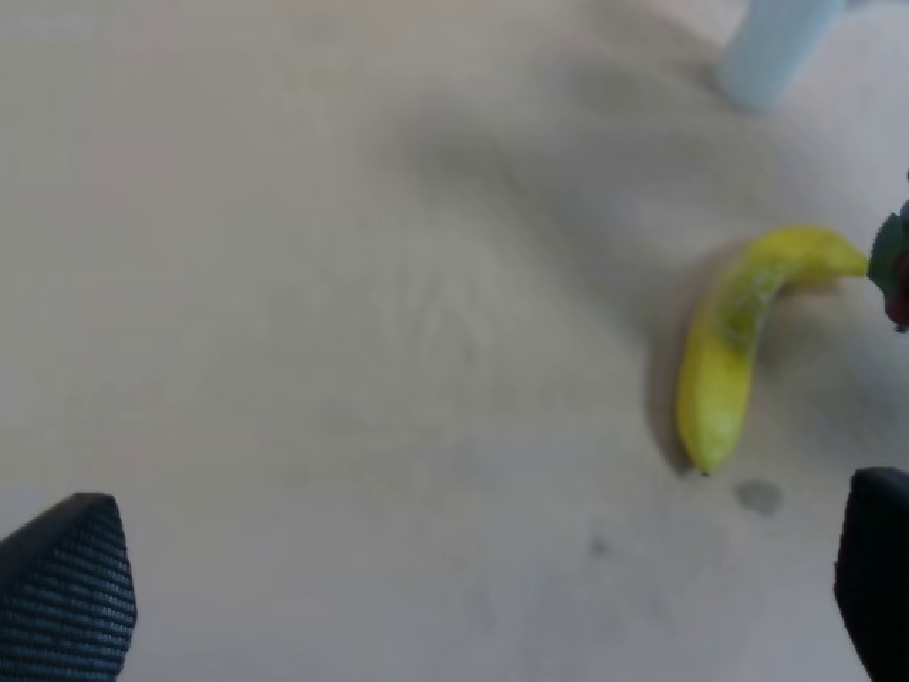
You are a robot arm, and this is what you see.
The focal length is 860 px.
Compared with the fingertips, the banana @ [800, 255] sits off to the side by 19.4 cm right.
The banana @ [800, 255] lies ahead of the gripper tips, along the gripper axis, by 37.2 cm.
